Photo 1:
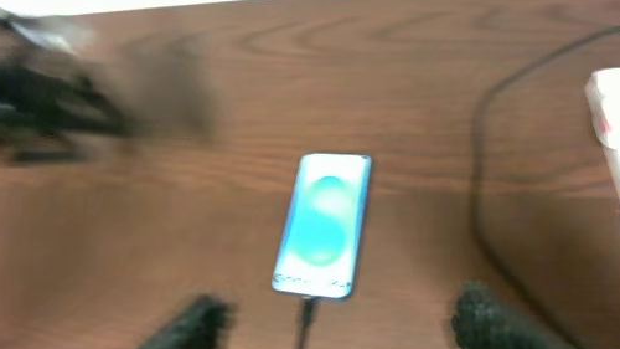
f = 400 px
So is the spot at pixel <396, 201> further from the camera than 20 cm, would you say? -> Yes.
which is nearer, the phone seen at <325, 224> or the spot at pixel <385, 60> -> The phone seen at <325, 224>, I think.
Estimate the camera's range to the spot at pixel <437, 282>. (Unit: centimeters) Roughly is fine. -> Roughly 36 cm from the viewpoint.
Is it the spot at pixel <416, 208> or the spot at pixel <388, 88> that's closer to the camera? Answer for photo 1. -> The spot at pixel <416, 208> sits closer.
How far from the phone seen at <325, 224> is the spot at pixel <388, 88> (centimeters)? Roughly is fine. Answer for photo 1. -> Just about 20 cm.
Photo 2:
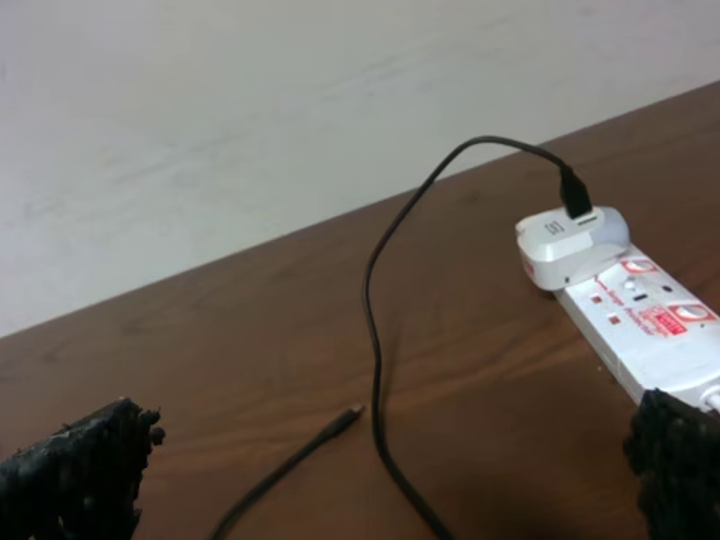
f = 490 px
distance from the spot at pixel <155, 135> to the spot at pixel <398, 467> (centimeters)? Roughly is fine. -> Close to 48 cm.
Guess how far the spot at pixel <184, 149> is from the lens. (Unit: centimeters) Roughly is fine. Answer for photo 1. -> 51 cm, roughly.
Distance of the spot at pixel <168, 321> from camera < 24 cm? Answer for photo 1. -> No.
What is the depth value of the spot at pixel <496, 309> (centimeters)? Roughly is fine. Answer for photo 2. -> Around 37 cm.
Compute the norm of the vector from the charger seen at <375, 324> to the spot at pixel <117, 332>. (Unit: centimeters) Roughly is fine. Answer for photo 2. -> Around 36 cm.
